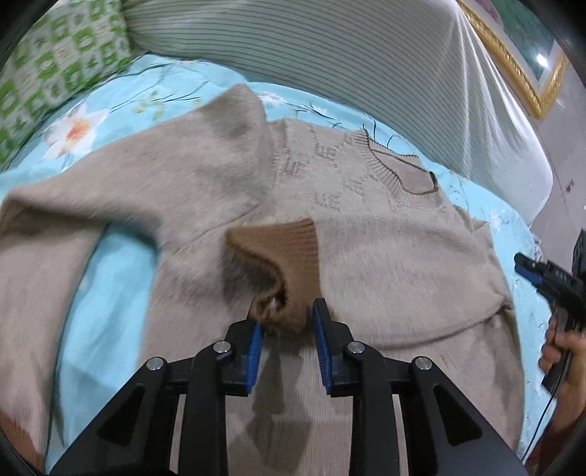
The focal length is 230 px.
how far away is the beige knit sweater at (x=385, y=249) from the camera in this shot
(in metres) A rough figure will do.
It's 0.20 m away.
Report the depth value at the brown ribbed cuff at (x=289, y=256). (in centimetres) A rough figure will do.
Close to 13 cm.
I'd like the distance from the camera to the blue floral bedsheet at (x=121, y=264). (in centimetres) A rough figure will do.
It's about 12 cm away.
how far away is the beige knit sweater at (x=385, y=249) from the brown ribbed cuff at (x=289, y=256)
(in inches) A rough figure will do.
My estimate is 4 in.
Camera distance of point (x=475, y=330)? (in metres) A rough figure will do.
Depth: 0.20 m.
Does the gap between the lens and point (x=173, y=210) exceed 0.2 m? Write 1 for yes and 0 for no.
0
